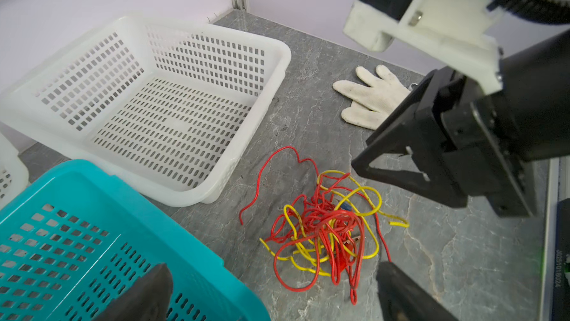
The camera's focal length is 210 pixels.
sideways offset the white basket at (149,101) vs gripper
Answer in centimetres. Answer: 22.6 left
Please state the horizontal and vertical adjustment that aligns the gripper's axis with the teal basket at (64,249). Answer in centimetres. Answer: 22.1 left and 10.4 down
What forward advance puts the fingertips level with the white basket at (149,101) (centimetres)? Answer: 35.5
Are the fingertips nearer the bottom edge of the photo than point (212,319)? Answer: no
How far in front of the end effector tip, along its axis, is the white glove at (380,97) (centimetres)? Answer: 31.1
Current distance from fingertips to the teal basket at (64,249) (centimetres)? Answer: 26.7
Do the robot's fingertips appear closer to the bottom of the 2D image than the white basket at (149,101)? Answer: yes
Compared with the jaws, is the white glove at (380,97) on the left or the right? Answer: right
